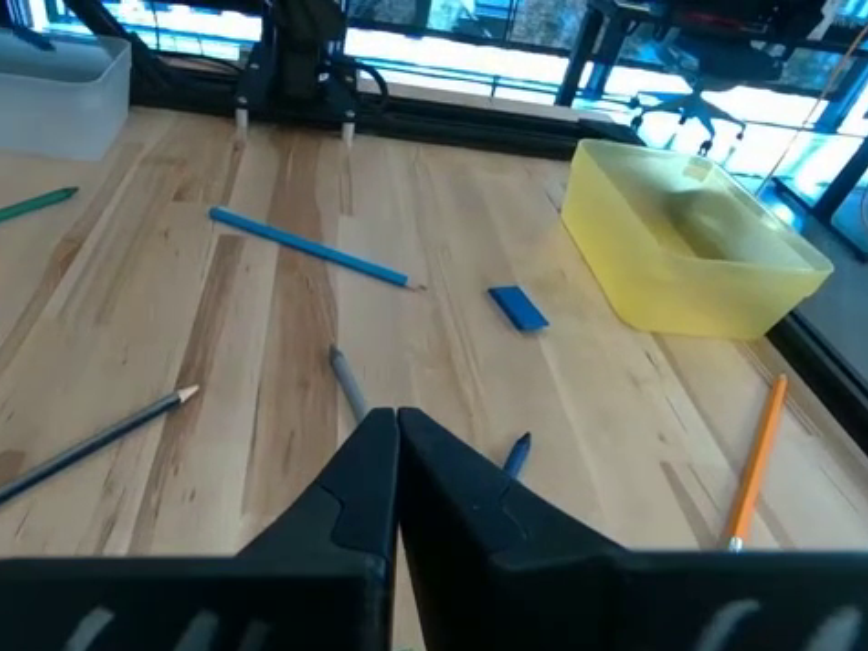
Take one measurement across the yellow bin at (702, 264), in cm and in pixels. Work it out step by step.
Physical size ≈ 19.4 cm
Edge pixels: (574, 161), (769, 327)
Apparent size = √((769 - 574)² + (327 - 161)²) = 256 px
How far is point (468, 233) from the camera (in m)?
0.494
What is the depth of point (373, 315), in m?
0.391
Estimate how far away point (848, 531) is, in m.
0.308
